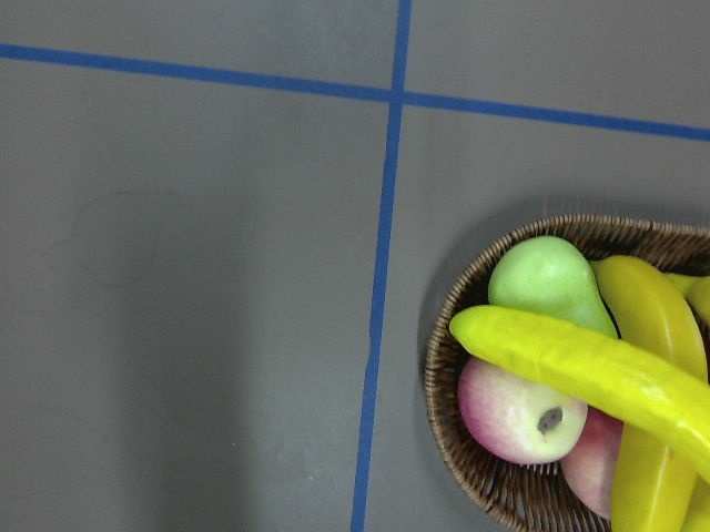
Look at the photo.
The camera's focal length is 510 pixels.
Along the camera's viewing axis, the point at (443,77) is 0.397 m out.
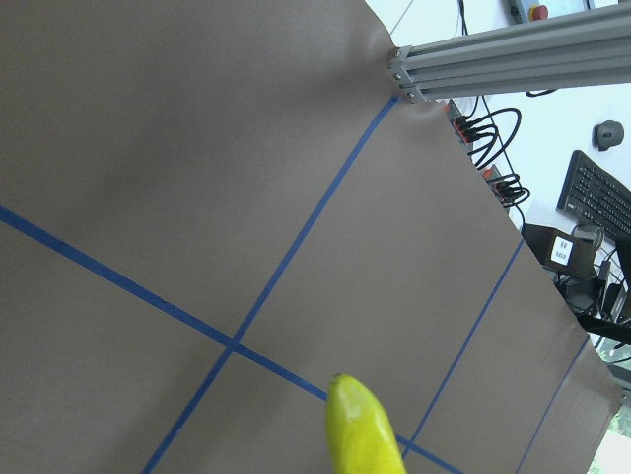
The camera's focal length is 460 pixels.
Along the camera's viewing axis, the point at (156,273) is 0.440 m out.
